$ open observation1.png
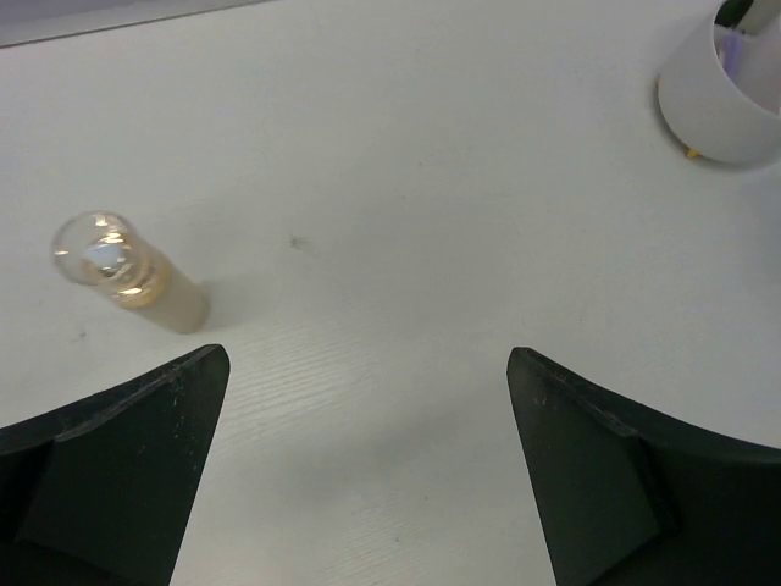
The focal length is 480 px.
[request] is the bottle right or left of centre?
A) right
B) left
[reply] B
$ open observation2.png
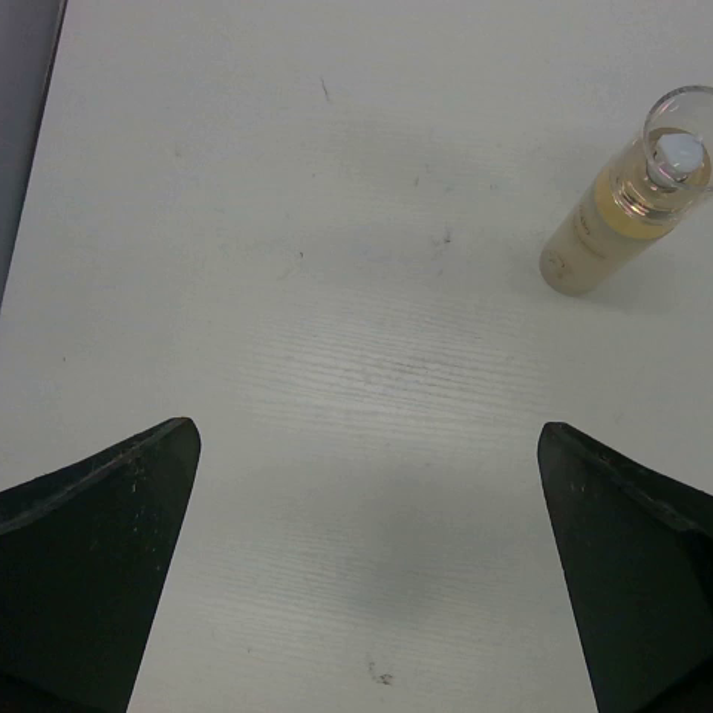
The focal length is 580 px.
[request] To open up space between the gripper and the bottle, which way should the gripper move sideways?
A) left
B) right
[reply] A
